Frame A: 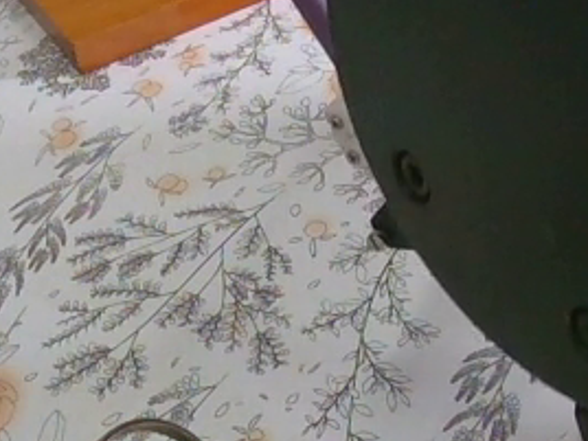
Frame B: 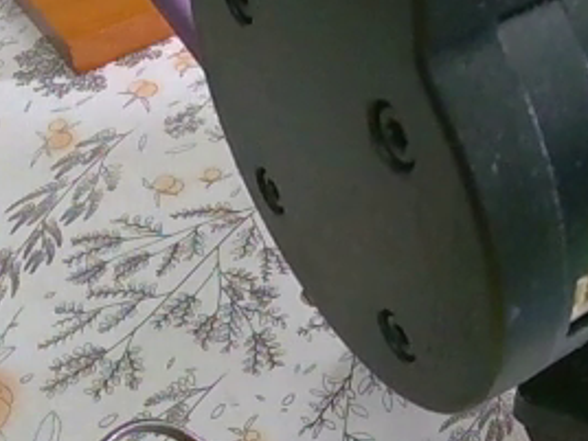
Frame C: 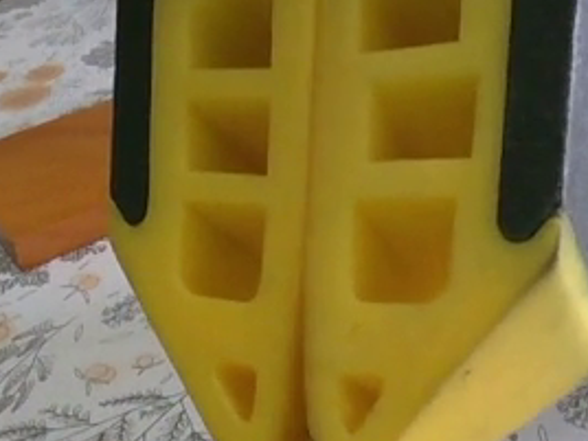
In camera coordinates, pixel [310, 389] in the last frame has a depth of 3.3 inches.
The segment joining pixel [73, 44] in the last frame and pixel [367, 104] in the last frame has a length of 25.4 inches.
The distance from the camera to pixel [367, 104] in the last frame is 3.3 inches.
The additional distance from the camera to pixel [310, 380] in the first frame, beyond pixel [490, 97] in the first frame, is 8.3 inches.
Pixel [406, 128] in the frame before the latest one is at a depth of 2.7 inches.
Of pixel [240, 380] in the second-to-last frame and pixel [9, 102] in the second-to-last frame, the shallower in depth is pixel [240, 380] in the second-to-last frame.
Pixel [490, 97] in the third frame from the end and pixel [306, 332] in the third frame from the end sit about 9.1 inches from each other.
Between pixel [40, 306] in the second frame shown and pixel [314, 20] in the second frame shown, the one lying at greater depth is pixel [40, 306] in the second frame shown.
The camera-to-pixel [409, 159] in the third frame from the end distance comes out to 3.7 inches.
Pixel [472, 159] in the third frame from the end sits 3.2 inches from the camera.
